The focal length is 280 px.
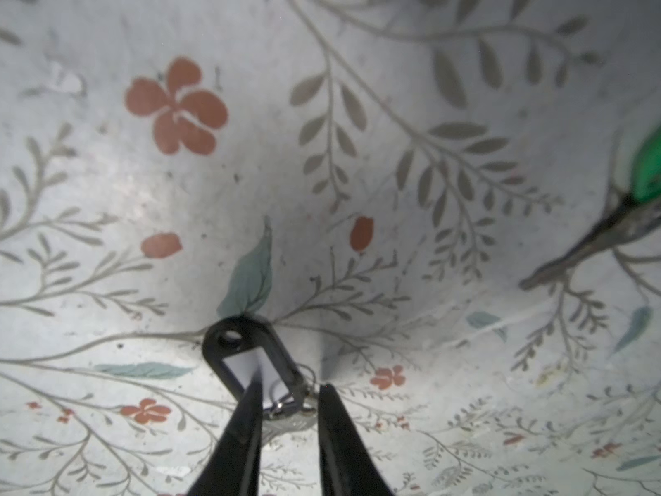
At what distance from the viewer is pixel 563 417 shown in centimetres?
15.9

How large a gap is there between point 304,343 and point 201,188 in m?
0.06

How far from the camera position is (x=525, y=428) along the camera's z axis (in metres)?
0.16

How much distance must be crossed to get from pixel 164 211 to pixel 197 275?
0.058ft

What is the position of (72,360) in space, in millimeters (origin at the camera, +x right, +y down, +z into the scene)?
(-76, 31, 73)

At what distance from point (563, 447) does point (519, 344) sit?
0.11 m

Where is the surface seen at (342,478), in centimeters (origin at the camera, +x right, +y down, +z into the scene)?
(0.2, 4.8, 6.5)

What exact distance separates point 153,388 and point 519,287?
0.12 metres

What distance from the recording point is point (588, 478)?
221 millimetres

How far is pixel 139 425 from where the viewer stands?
0.09m

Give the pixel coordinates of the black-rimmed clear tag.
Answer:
(241, 348)

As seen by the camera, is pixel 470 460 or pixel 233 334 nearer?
pixel 233 334

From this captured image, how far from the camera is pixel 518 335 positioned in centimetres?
11.2

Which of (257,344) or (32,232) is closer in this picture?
(32,232)

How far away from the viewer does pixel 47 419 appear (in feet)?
0.27

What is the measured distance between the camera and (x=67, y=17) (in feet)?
0.12

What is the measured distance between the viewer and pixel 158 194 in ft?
0.18
